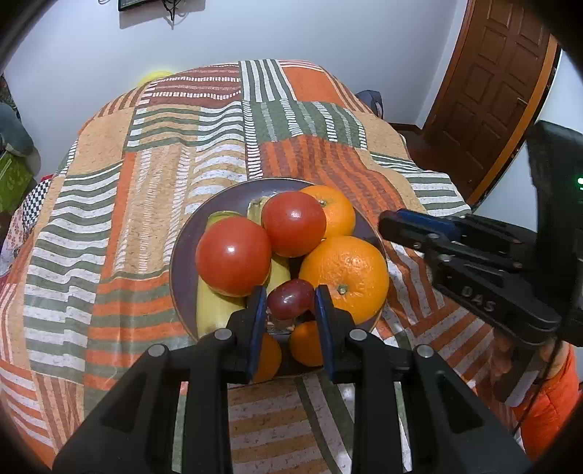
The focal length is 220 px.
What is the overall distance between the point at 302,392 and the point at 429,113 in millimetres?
2262

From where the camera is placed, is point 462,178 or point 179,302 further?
point 462,178

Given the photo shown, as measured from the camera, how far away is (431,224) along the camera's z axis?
14.6 cm

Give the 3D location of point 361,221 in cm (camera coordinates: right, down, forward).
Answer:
(6.9, -1.3, 21.9)

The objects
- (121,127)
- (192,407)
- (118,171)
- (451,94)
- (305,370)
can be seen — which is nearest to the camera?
(192,407)

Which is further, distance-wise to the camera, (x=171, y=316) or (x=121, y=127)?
(x=121, y=127)

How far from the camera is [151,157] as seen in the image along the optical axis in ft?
0.83

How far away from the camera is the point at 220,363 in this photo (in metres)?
0.06

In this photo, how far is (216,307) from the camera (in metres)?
0.14

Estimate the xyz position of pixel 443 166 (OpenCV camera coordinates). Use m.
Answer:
(1.309, -0.592, 1.552)

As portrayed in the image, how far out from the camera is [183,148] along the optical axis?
27.3 cm

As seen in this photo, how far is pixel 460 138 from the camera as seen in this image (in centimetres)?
137.2

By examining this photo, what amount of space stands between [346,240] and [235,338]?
0.10 meters

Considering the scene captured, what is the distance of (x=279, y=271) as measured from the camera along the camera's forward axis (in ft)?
0.53

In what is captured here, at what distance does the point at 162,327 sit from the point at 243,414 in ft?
0.32

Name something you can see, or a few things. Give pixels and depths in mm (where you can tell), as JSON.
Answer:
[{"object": "dark wooden door", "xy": [488, 95]}, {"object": "dark round plate", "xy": [182, 263], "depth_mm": 178}, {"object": "dark red grape", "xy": [290, 298], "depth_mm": 113}]

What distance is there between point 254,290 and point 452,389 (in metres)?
0.10

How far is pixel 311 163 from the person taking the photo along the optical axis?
0.974 ft
